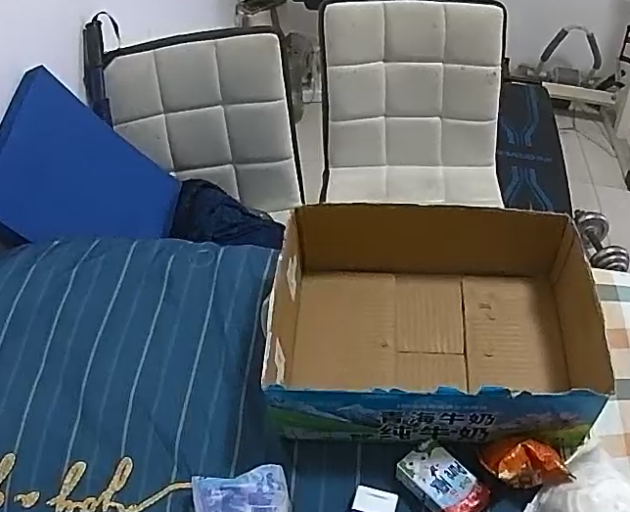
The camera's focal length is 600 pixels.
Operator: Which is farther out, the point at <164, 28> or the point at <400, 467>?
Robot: The point at <164, 28> is deeper.
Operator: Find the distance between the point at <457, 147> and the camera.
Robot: Maybe 139 centimeters.
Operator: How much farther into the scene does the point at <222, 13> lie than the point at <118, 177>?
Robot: Around 87 centimeters, I think.
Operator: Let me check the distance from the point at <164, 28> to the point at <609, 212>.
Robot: Around 152 centimeters, point to point.
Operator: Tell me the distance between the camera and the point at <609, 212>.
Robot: 192 centimeters or so.
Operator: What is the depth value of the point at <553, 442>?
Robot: I'd say 57 centimeters.
